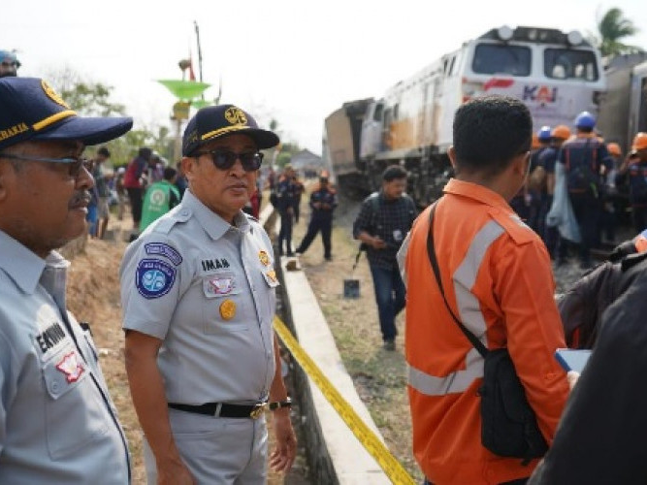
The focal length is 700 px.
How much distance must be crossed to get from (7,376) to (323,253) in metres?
13.9

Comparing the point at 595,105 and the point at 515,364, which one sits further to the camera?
the point at 595,105

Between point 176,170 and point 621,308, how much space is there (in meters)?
8.86

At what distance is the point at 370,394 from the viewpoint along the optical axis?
5.94 m

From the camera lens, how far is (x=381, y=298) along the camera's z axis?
703 cm

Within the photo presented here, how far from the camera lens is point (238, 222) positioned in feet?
9.01

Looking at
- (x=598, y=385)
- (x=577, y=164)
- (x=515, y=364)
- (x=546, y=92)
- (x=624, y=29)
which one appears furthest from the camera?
(x=624, y=29)

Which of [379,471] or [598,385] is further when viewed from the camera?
[379,471]

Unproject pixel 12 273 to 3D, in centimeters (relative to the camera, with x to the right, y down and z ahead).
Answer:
(-71, 7, 159)

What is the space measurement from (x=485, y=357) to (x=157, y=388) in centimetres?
106

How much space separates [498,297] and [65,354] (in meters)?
1.26

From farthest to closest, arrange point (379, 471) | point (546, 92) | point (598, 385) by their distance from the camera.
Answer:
point (546, 92) → point (379, 471) → point (598, 385)

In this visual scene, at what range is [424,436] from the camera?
7.85 ft

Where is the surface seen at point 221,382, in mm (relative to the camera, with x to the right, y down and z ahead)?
(-353, 486, 2419)

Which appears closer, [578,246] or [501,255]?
[501,255]

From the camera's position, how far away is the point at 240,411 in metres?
2.48

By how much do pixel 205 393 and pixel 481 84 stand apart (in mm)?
11633

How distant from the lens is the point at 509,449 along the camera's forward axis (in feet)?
6.83

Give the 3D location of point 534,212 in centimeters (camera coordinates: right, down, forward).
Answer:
(330, -46, 1087)

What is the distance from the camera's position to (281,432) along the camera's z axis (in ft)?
9.61

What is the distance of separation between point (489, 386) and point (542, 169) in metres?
9.09

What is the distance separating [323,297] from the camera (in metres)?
10.4

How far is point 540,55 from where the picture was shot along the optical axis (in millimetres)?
12977
